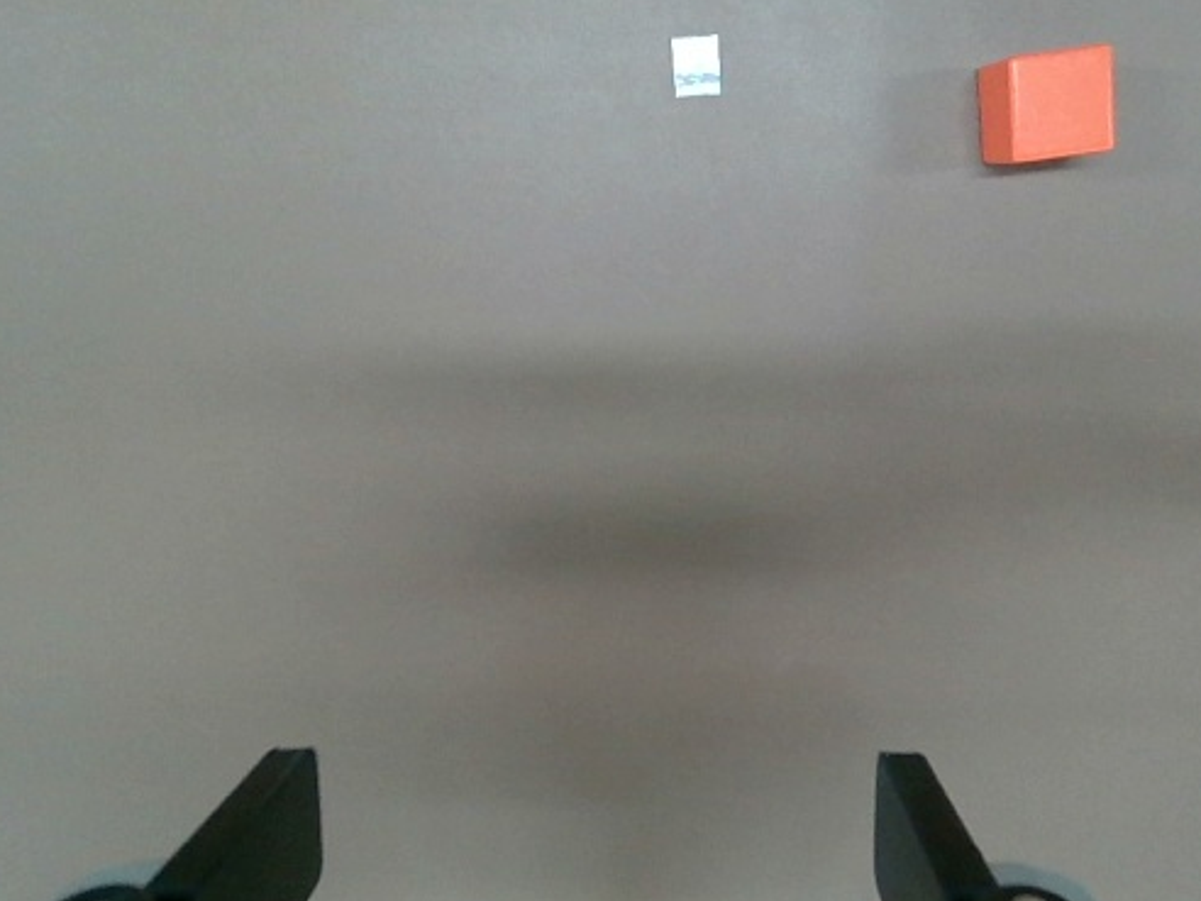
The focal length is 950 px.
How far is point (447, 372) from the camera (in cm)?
52.9
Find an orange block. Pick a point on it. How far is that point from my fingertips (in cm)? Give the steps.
Where the fingertips would meet: pixel (600, 773), depth ≈ 16.4 cm
Orange block: pixel (1045, 101), depth ≈ 44.8 cm
Forward = object depth − fingertip depth = 44.8 − 16.4 = 28.4 cm
Right of the fingertips ≈ 19.4 cm
Down from the fingertips ≈ -21.2 cm
Total distance = √(forward² + right² + down²) = √(28.4² + 19.4² + (-21.2)²) = 40.4 cm
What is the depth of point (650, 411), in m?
0.53
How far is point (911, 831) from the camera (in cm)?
12.7
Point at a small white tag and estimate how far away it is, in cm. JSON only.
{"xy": [696, 57], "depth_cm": 48.5}
